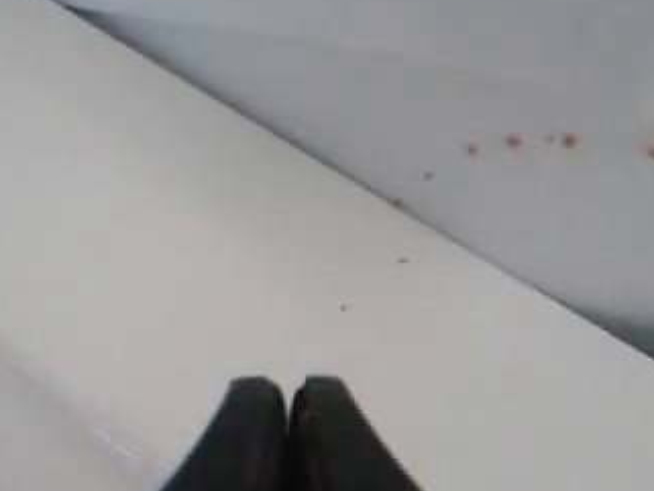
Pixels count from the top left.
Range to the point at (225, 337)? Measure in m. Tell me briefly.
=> 0.460 meters from the camera.
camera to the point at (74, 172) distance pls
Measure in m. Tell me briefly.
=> 0.511 meters from the camera.
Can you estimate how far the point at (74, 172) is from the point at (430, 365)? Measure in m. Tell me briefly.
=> 0.205 meters
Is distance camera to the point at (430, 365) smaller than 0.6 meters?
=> yes
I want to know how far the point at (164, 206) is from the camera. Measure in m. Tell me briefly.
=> Approximately 0.508 meters.
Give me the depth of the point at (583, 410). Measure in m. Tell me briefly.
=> Somewhere near 0.477 meters.
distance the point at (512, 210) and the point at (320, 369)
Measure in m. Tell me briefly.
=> About 0.131 meters, straight-line.
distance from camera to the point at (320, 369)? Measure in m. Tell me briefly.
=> That's 0.460 meters.
